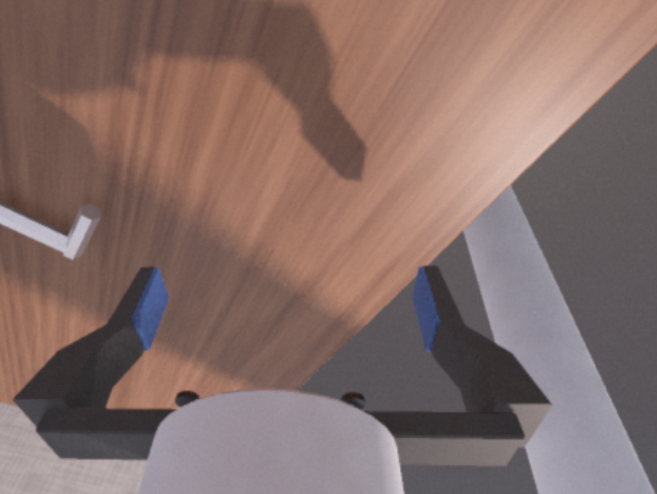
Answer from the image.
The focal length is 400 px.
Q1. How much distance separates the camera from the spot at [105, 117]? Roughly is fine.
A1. 14cm

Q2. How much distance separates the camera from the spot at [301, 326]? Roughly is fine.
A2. 22cm

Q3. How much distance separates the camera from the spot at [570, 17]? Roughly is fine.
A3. 11cm

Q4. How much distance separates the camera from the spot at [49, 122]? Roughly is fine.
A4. 14cm

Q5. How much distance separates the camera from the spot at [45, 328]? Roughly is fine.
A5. 24cm

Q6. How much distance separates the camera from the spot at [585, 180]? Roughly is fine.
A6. 126cm

